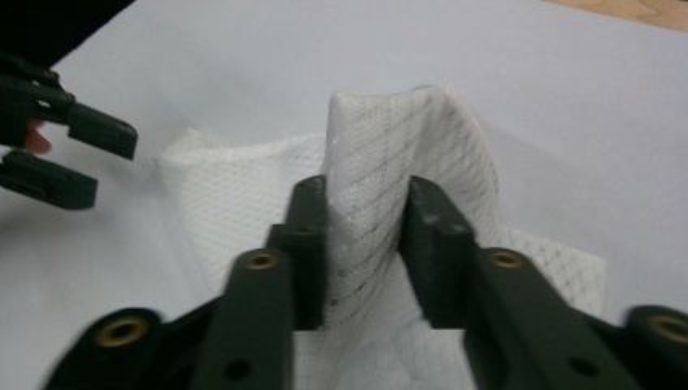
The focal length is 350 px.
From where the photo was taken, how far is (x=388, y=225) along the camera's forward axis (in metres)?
0.09

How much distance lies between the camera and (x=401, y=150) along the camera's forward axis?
100mm

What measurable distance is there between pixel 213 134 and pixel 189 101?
0.180 ft

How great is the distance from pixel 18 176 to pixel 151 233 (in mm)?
83

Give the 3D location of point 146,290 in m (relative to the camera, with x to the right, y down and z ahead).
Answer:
(-0.125, 0.061, 0.223)

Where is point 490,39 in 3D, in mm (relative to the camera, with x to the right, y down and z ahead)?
(107, -112, 254)

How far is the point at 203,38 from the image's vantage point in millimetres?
356

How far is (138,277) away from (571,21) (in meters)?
0.34

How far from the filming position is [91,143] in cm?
22.6

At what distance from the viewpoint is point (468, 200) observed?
14.6cm

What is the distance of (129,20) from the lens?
42.3 cm

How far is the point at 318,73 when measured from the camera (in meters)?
0.28

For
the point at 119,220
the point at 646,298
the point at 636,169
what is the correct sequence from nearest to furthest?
the point at 646,298 < the point at 636,169 < the point at 119,220

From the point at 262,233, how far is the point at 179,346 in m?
0.16

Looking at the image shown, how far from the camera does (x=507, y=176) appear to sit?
0.653ft

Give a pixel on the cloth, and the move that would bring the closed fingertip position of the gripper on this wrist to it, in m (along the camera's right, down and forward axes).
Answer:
(406, 138), offset (0.009, -0.023, -0.010)

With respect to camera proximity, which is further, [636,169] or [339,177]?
[636,169]

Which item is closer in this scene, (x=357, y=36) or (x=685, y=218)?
(x=685, y=218)
